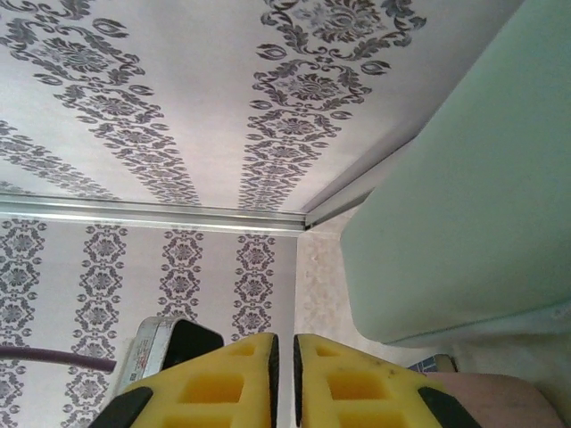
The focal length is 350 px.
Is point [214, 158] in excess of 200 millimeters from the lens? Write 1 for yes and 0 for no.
1
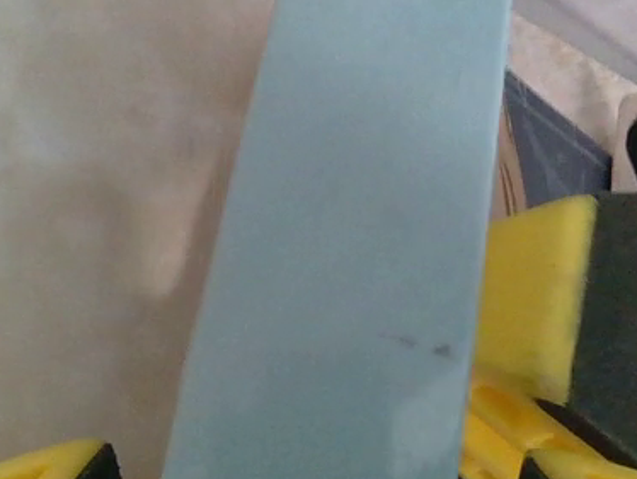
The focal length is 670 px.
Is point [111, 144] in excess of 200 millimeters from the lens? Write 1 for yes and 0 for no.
0
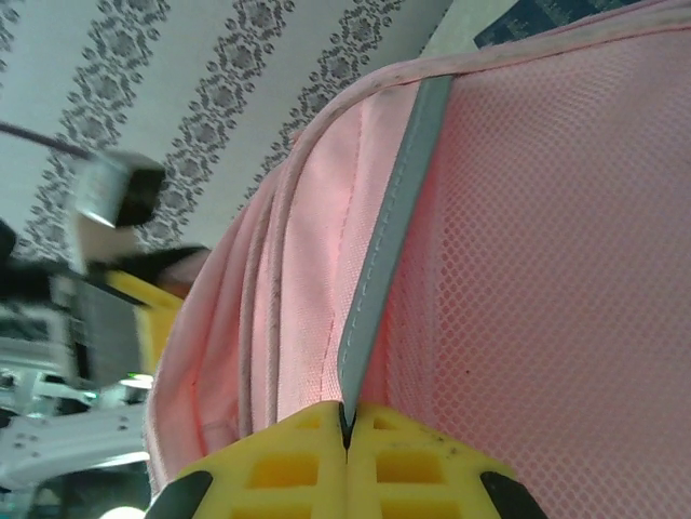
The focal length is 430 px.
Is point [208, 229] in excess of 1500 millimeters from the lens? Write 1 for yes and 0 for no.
0
